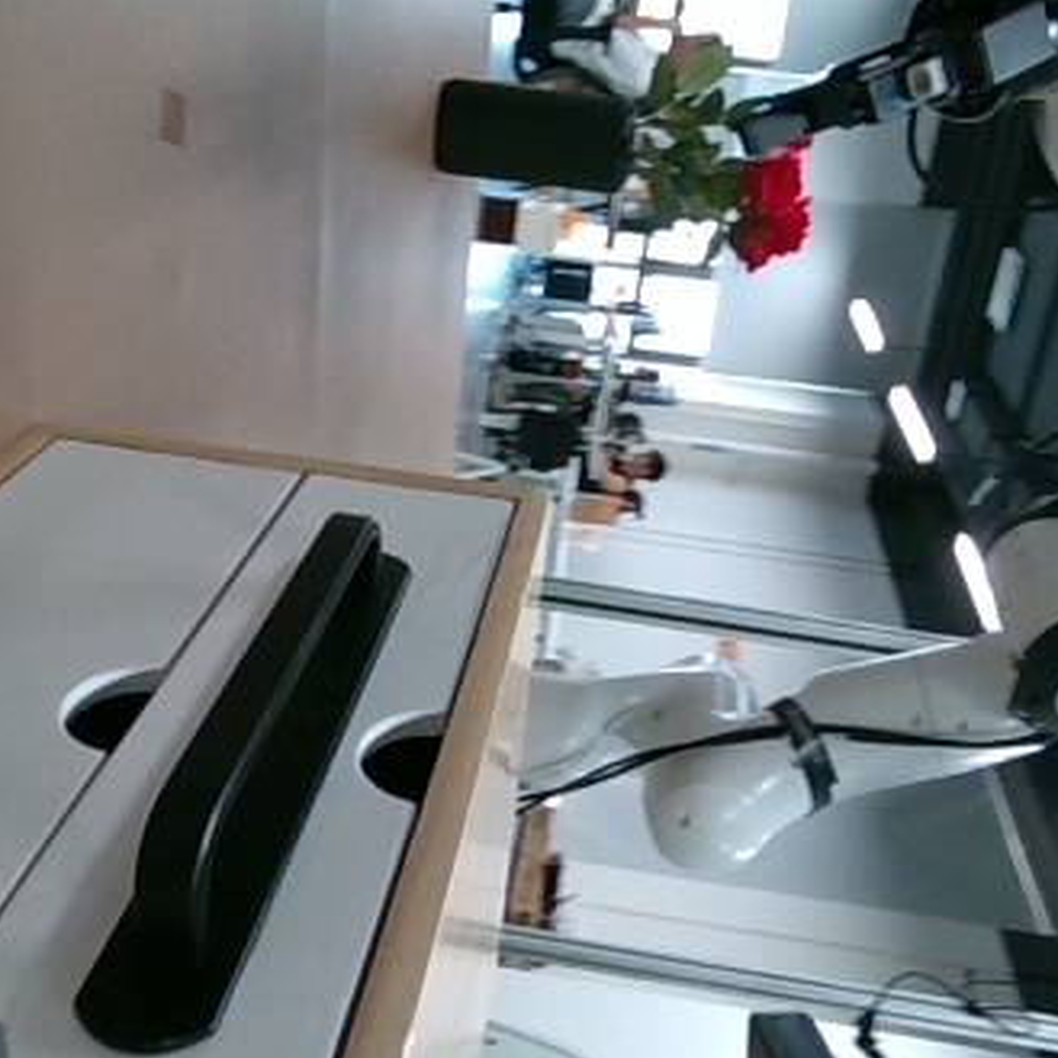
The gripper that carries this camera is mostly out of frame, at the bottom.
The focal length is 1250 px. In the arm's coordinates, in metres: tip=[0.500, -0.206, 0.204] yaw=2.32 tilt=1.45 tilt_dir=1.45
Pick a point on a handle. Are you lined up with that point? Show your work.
Handle: at (165, 943)
Where the gripper would land if it went straight down: left of the picture
Offset right in the picture ≈ 0.031 m
Offset up in the picture ≈ -0.078 m
Picture right, in the arm's axes = (cos(yaw), sin(yaw)) = (cos(2.32), sin(2.32)) = (-0.681, 0.732)
Picture up, in the arm's axes = (-sin(yaw), cos(yaw)) = (-0.732, -0.681)
Move = offset right * picture right + offset up * picture up = 0.031 * (-0.681, 0.732) + (-0.078) * (-0.732, -0.681) = (0.036, 0.076) m
Target = tip + move = (0.500, -0.206) + (0.036, 0.076) = (0.536, -0.130) m
Length of the move = sqrt(0.036^2 + 0.076^2) = 0.084 m
Lined up (within 0.02 m)? 0.084 >= 0.02, so no
